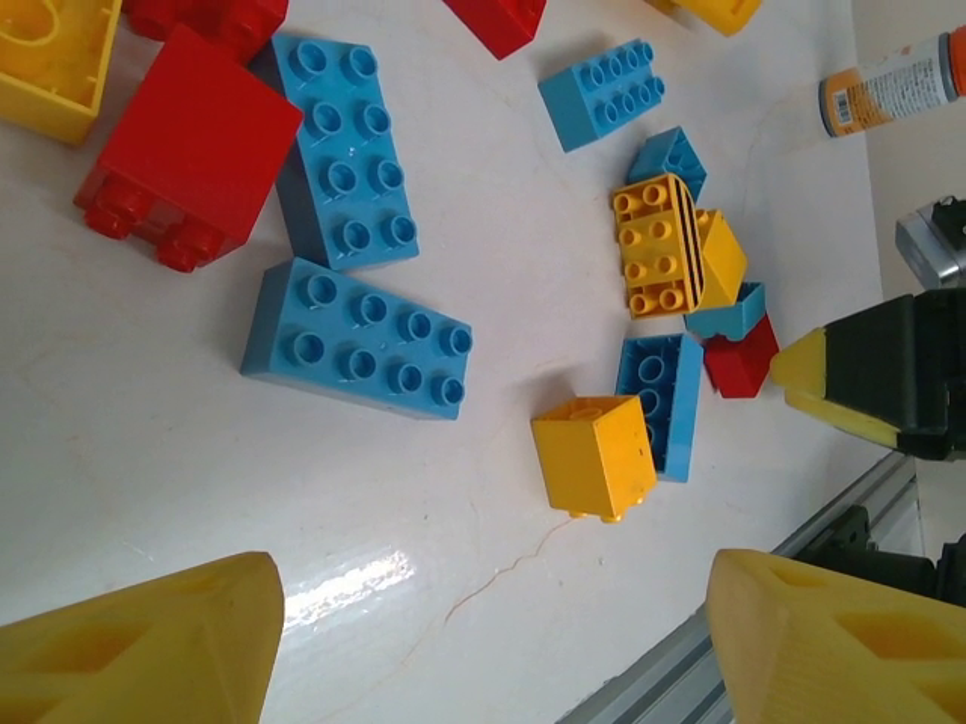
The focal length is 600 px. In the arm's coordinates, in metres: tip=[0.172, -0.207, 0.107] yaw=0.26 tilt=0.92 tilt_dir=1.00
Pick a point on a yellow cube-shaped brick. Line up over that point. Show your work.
Yellow cube-shaped brick: pixel (592, 453)
Spot straight below the gripper: (252, 521)
Gap right in the picture ≈ 0.113 m
Gap up in the picture ≈ 0.016 m
Picture right, in the arm's axes = (cos(yaw), sin(yaw)) = (cos(0.26), sin(0.26)) = (0.966, 0.257)
Picture up, in the arm's axes = (-sin(yaw), cos(yaw)) = (-0.257, 0.966)
Move = gap right * picture right + gap up * picture up = 0.113 * (0.966, 0.257) + 0.016 * (-0.257, 0.966) = (0.105, 0.044) m
Goal = tip + move = (0.172, -0.207) + (0.105, 0.044) = (0.277, -0.163) m
Distance to move = sqrt(0.105^2 + 0.044^2) = 0.114 m
Lined up before the move (within 0.02 m)? 0.114 >= 0.02, so no
